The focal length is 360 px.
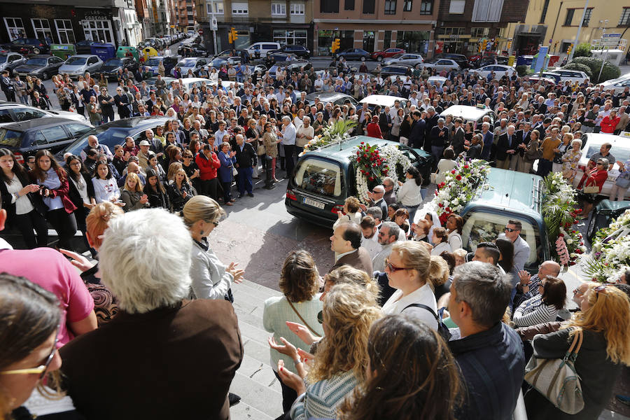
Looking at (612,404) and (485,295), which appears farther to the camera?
(612,404)

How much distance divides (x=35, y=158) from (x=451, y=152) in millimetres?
7878

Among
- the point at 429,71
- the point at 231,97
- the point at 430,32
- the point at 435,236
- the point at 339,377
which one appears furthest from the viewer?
the point at 430,32

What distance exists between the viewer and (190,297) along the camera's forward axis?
3430 millimetres

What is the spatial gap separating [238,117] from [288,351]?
11577 millimetres

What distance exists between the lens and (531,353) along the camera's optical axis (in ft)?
11.2

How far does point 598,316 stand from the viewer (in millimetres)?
2547

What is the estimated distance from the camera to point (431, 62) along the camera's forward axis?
112 ft

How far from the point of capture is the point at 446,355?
1465mm

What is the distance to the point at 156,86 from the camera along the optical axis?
54.9 feet

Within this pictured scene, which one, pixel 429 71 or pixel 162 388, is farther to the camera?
pixel 429 71

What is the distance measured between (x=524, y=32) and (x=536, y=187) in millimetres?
49109

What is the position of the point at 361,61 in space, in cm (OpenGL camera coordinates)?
(449, 1426, -3481)

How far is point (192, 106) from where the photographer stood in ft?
44.7

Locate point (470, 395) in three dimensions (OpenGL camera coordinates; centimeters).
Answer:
(78, -93, -182)

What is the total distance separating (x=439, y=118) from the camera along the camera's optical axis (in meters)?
11.2

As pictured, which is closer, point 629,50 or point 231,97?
point 231,97

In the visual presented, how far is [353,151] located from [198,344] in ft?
21.2

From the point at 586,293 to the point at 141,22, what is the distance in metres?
63.7

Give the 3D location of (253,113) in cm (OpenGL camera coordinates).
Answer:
(-195, 303, -1138)

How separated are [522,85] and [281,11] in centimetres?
3199

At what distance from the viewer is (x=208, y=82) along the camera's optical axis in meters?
17.9

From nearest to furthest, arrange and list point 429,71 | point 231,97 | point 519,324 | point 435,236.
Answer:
point 519,324
point 435,236
point 231,97
point 429,71
